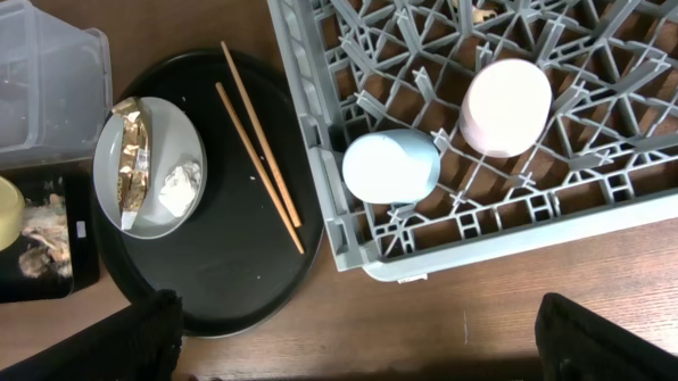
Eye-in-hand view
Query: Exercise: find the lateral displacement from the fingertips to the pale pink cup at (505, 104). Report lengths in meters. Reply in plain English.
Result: The TCP must translate sideways to align with the pale pink cup at (505, 104), by 0.107 m right.
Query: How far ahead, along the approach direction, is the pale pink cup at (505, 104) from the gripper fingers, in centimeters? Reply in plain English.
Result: The approach depth from the fingertips to the pale pink cup at (505, 104) is about 19.6 cm.
